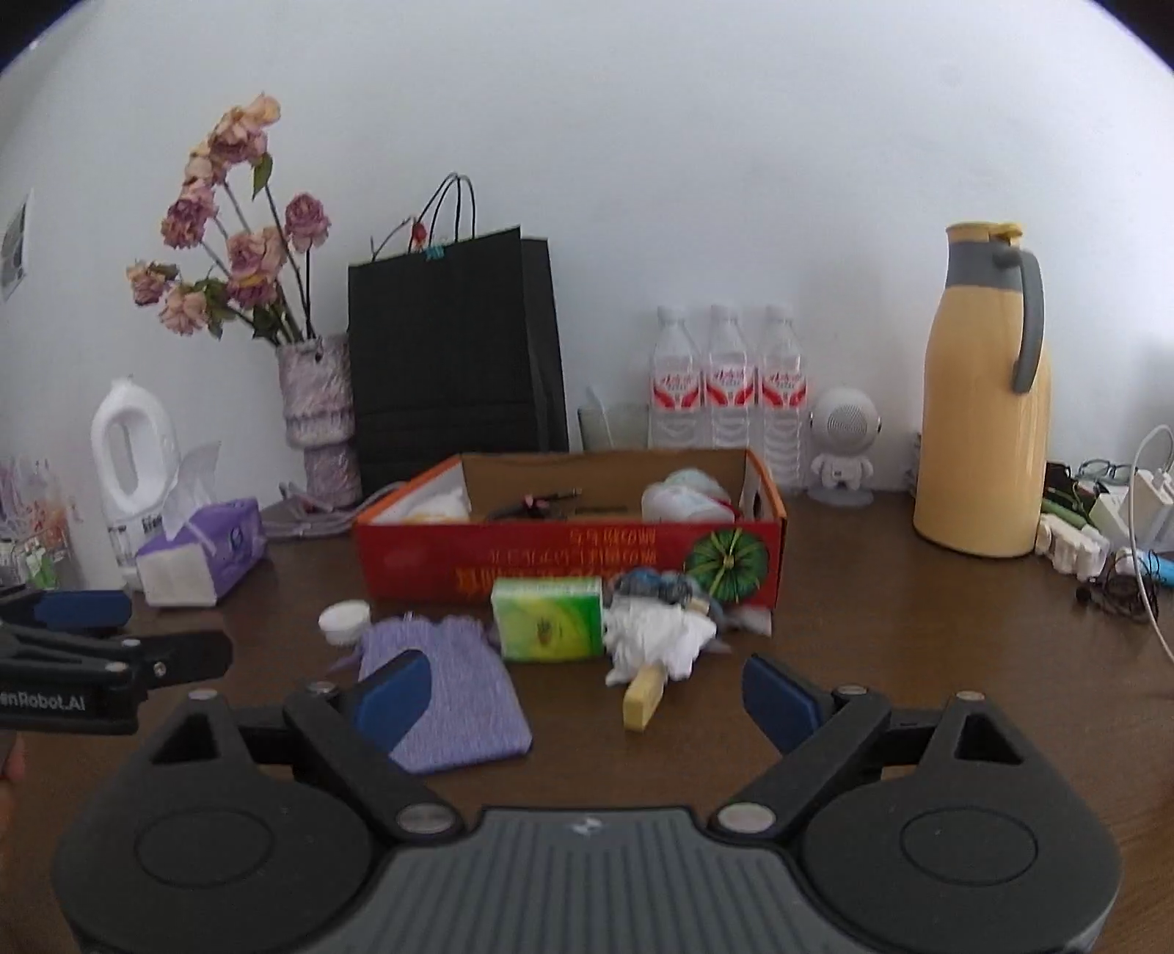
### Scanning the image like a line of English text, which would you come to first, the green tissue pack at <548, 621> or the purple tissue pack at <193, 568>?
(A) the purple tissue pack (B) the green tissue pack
(A)

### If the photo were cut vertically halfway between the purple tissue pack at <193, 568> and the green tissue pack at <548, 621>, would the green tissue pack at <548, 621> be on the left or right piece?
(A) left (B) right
(B)

